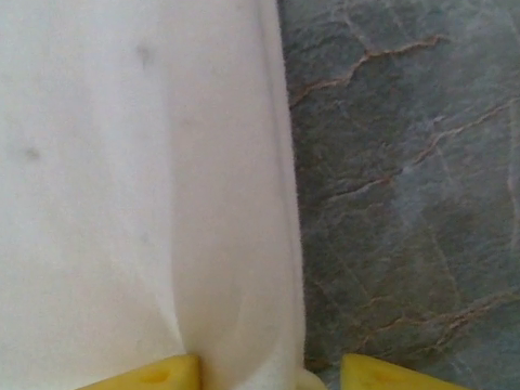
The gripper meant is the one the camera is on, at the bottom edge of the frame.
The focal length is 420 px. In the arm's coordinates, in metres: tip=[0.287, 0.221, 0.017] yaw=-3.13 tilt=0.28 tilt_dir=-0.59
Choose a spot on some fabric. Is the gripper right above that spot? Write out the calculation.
Fabric: at (108, 215)
Where the gripper would land: (270, 373)
Offset right in the picture ~ -0.037 m
Offset up in the picture ~ 0.033 m
Picture right, in the arm's axes = (cos(yaw), sin(yaw)) = (cos(-3.13), sin(-3.13)) = (-1.000, -0.012)
Picture up, in the arm's axes = (-sin(yaw), cos(yaw)) = (0.012, -1.000)
Move = offset right * picture right + offset up * picture up = -0.037 * (-1.000, -0.012) + 0.033 * (0.012, -1.000) = (0.037, -0.033) m
New position = tip + move = (0.287, 0.221) + (0.037, -0.033) = (0.324, 0.188) m
Length of the move = sqrt(0.037**2 + (-0.033)**2) = 0.050 m
Lined up (within 0.02 m)? 0.050 >= 0.02, so no
